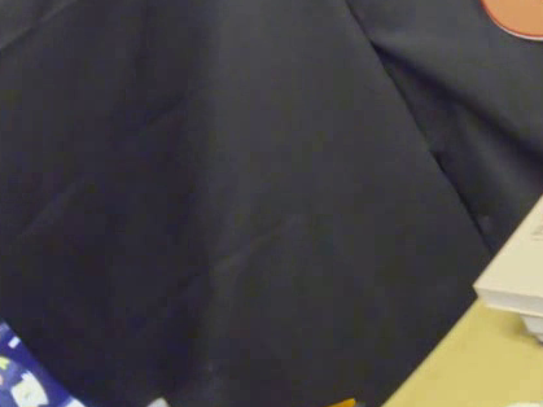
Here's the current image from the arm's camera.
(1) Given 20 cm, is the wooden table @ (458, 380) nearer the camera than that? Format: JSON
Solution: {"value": false}
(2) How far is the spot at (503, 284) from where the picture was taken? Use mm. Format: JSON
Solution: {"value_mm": 381}
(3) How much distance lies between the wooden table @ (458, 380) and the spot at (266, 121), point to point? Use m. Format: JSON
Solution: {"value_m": 0.571}
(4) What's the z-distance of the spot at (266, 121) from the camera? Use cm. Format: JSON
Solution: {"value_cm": 74.7}
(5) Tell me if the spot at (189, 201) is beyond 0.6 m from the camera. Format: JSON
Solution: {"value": true}
